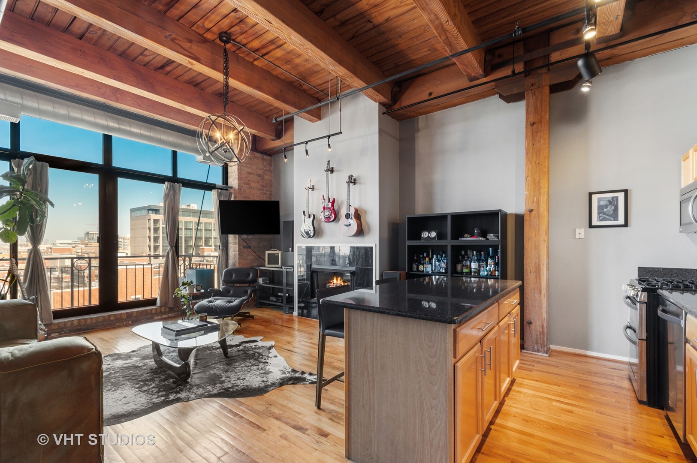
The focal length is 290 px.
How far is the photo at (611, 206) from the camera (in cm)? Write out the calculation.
Opposite edges: (589, 208), (628, 208)
Physical size ≈ 42.3 cm
Size in pixels = 628 - 589 = 39 px
Distance = focal length × physical size / size in pixels = 290 × 42.3 / 39 = 314.5 cm
